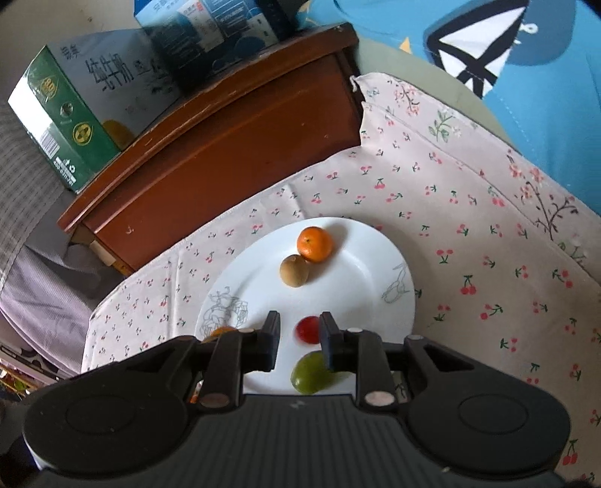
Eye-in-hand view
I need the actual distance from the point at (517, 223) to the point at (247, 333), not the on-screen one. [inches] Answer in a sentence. The point at (247, 333) lies at a distance from the point at (517, 223) of about 7.6in.
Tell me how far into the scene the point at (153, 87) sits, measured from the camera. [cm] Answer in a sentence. The distance from the camera to the point at (153, 87) is 39.0cm.
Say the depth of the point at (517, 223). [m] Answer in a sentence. Measured from the camera, the point at (517, 223) is 0.155m away.
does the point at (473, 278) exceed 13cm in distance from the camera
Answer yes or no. Yes.
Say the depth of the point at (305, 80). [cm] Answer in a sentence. The camera is separated from the point at (305, 80) by 29.2cm.
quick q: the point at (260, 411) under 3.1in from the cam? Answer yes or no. Yes.
